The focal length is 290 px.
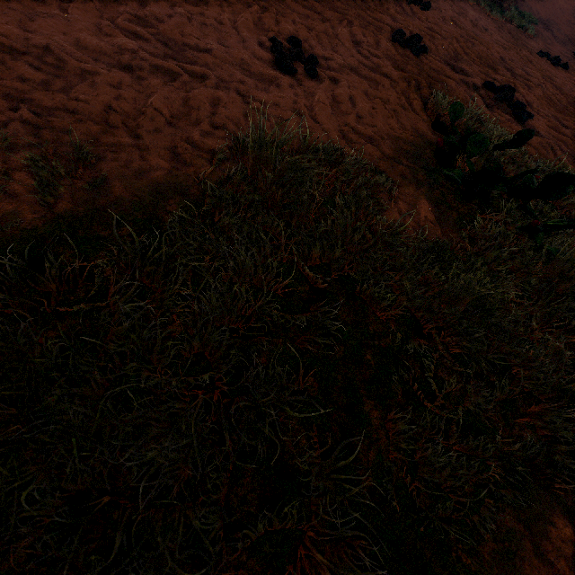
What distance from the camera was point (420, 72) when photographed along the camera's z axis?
3723mm

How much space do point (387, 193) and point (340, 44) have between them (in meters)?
2.56

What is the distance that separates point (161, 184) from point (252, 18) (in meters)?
2.74

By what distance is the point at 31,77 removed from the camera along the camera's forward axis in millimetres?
1640

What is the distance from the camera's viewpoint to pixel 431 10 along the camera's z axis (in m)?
5.94

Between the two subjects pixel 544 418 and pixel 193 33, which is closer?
pixel 544 418

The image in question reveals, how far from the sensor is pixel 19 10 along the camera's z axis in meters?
1.94

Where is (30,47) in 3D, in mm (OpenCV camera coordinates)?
(-1590, -1490, 1782)

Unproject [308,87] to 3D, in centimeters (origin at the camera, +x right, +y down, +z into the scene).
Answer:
(19, -181, 261)

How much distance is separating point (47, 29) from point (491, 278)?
331cm

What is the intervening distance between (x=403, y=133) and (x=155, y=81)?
82.8 inches

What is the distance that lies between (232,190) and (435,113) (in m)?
2.82

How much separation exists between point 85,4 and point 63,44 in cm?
66

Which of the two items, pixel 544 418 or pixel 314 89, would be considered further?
pixel 314 89

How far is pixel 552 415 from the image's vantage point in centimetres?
137

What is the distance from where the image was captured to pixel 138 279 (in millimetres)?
1231

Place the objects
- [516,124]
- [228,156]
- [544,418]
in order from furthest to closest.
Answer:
[516,124], [228,156], [544,418]

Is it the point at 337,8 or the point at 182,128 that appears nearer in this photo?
the point at 182,128

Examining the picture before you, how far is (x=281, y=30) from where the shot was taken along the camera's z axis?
303cm

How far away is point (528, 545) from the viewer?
107 centimetres

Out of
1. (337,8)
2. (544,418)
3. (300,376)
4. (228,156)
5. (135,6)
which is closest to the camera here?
(300,376)

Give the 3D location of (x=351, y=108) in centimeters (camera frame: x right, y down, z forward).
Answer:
(59, -164, 263)

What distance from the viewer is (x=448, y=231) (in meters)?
2.13
